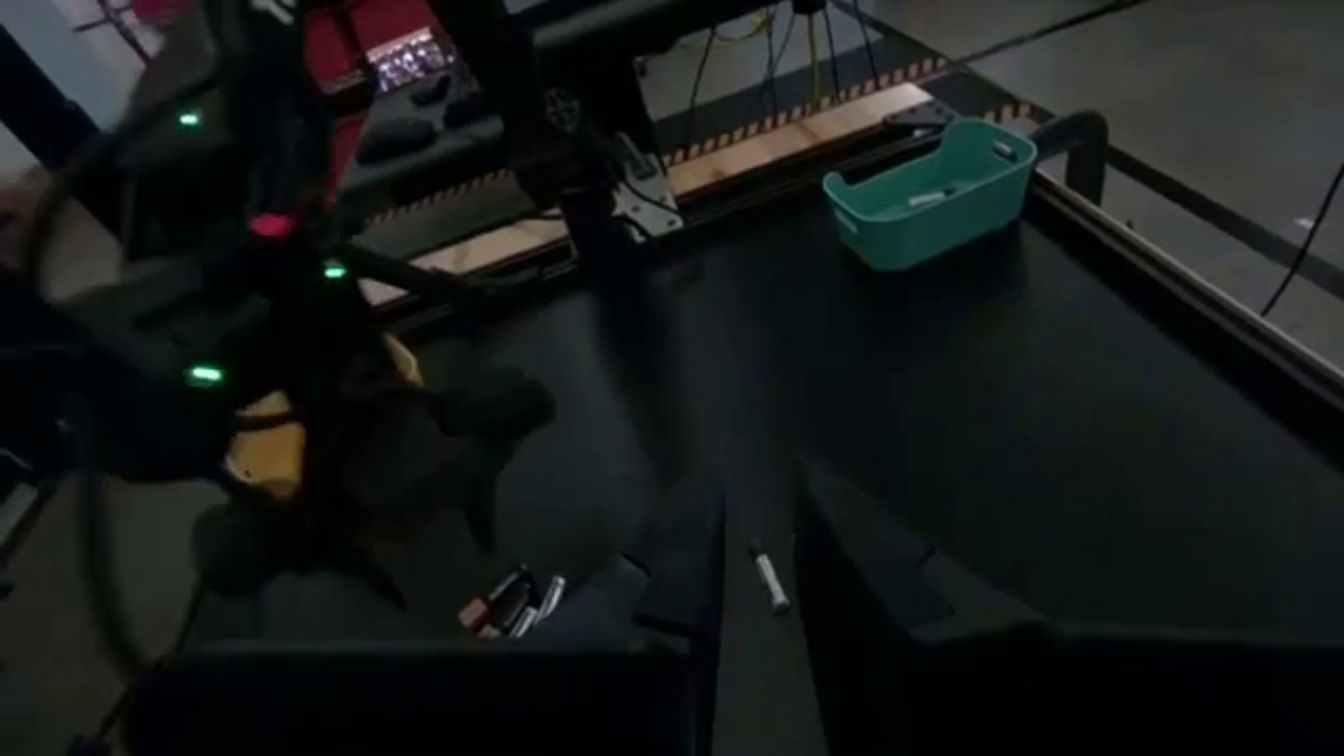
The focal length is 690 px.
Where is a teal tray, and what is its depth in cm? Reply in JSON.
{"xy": [950, 211], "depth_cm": 52.8}
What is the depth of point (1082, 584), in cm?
34.7
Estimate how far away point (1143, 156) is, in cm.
195.0
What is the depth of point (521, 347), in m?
0.639
